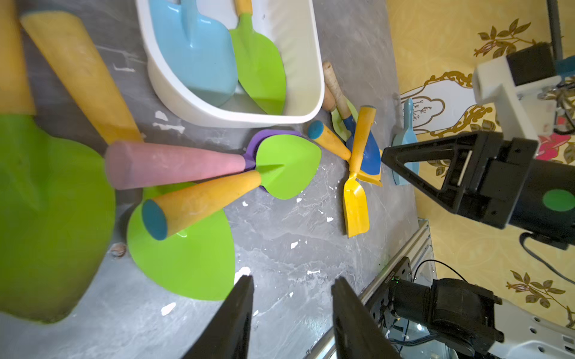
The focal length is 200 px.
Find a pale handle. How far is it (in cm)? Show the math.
Position in the image: (330, 79)
Endpoints: (323, 62), (347, 118)
Size in the image = sqrt((347 - 323)**2 + (118 - 62)**2) = 61 px
Actual size ~ 9.1 cm
Distance = focal length * actual size / size in the image = 200 * 9.1 / 61 = 29.8 cm
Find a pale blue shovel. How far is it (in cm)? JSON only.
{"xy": [192, 38], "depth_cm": 18.6}
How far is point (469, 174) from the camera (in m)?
0.162
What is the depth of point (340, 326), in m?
0.082
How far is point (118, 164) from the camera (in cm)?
10.9
